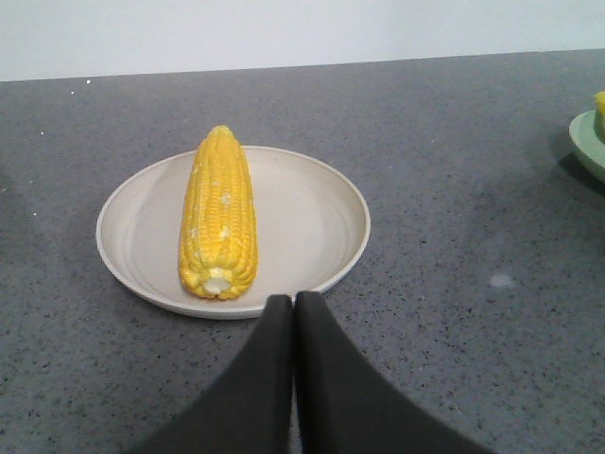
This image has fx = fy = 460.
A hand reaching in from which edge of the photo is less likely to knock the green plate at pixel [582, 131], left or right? left
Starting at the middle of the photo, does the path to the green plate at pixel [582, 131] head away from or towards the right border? towards
